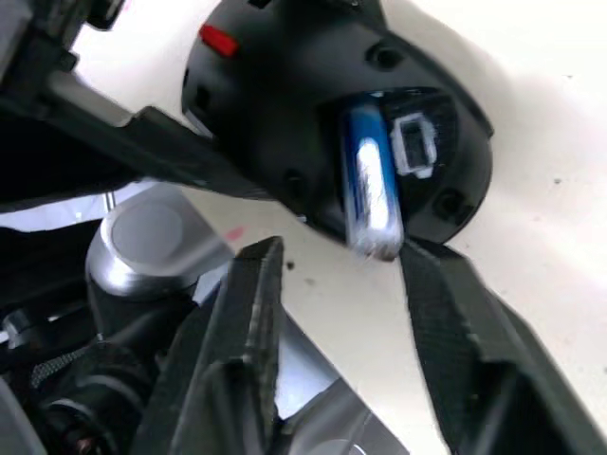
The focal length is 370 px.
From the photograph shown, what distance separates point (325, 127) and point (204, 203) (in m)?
0.063

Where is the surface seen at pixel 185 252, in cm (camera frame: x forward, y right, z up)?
(31.0, -9.9, -2.2)

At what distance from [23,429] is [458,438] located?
183 mm

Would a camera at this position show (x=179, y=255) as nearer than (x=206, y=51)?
No

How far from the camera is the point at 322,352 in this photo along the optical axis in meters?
0.131

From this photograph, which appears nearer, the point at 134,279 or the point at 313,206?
the point at 313,206

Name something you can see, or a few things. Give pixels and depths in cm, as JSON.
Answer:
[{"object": "battery", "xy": [367, 181], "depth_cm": 9.6}]

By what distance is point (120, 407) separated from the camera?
0.782 feet

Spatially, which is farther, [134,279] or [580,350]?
[134,279]

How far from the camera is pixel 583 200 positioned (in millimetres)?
98

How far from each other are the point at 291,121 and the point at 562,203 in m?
0.079

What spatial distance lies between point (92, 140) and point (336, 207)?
0.242 ft

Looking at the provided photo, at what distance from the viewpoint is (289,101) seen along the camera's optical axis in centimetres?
10.5

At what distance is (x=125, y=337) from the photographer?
0.898 ft

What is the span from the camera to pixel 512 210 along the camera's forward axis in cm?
10.4

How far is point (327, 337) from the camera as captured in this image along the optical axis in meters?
0.130

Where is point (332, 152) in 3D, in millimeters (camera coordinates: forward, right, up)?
(104, 8, 21)

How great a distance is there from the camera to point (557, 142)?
0.324ft
